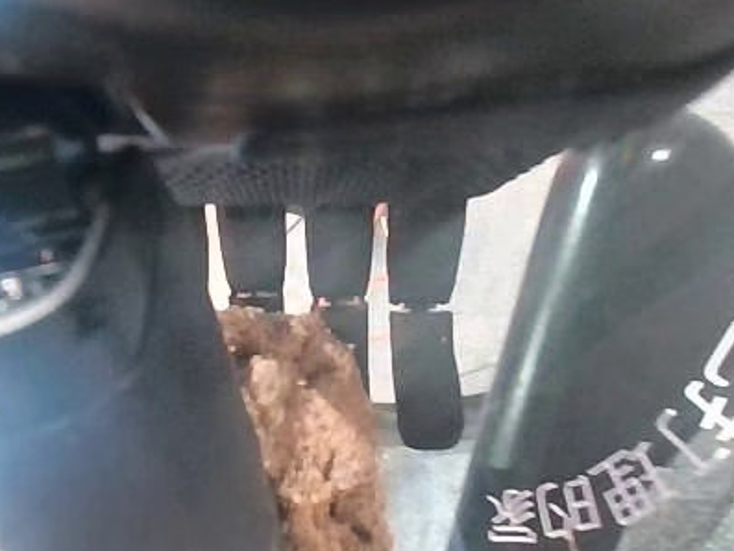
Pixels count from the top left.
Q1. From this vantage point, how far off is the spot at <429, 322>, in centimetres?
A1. 13.6 centimetres.

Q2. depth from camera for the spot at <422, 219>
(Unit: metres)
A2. Maybe 0.122 metres.

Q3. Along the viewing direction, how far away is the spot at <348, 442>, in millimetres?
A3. Approximately 102 millimetres.

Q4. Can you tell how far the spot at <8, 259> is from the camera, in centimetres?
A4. Roughly 5.2 centimetres from the viewpoint.

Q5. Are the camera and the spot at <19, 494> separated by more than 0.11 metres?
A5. No

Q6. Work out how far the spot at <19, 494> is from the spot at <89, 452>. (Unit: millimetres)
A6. They're about 10 millimetres apart.

